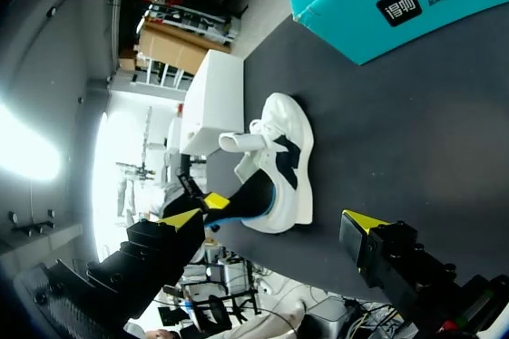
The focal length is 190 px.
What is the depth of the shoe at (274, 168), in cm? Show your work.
Actual size: about 21.1 cm
Edges: (260, 119), (291, 226)
Size in the image = sqrt((291 - 260)^2 + (226 - 119)^2) = 111 px
Distance = focal length * actual size / size in the image = 190 * 21.1 / 111 = 36.1 cm
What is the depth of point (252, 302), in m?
1.618
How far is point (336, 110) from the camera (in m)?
0.333
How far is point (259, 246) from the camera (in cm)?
47.3
